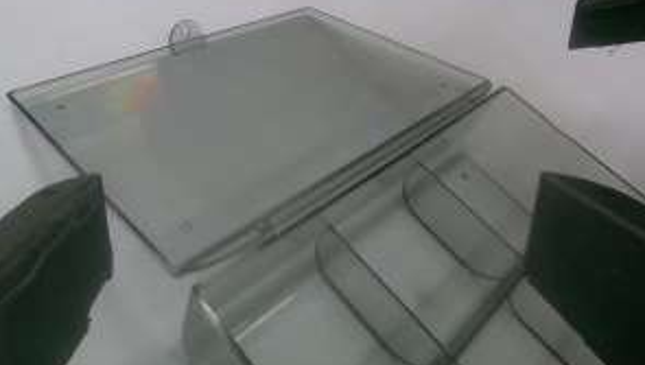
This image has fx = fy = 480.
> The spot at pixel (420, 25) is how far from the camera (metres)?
The spot at pixel (420, 25) is at a depth of 0.340 m.
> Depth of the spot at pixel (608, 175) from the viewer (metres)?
The photo places the spot at pixel (608, 175) at a depth of 0.222 m.
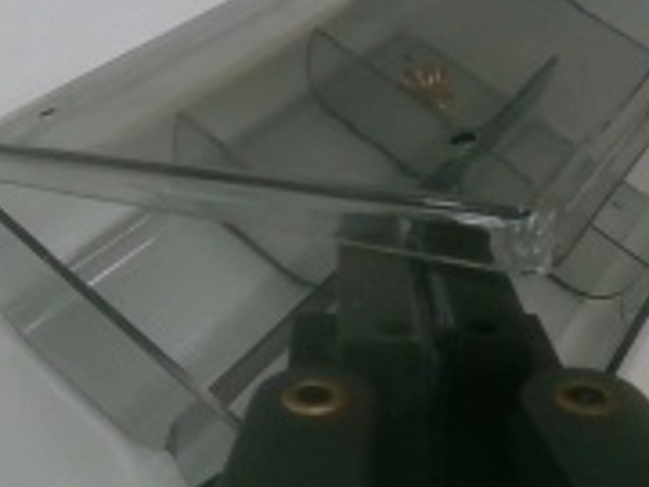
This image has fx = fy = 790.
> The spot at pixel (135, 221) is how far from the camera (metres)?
The spot at pixel (135, 221) is at a depth of 0.210 m.
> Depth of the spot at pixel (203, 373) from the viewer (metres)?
The photo places the spot at pixel (203, 373) at a depth of 0.190 m.
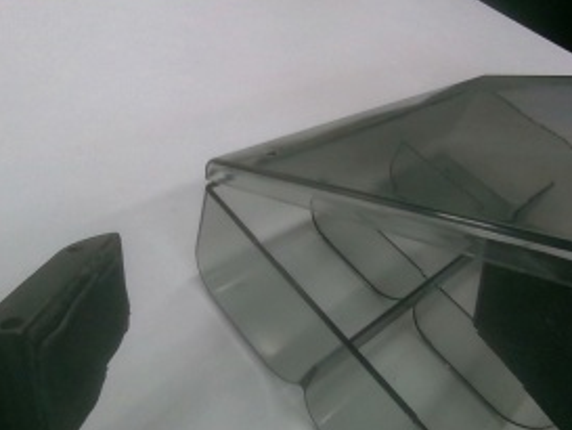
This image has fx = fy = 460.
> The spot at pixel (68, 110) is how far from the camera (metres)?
The spot at pixel (68, 110) is at a depth of 0.215 m.
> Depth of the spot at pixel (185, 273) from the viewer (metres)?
The photo places the spot at pixel (185, 273) at a depth of 0.172 m.
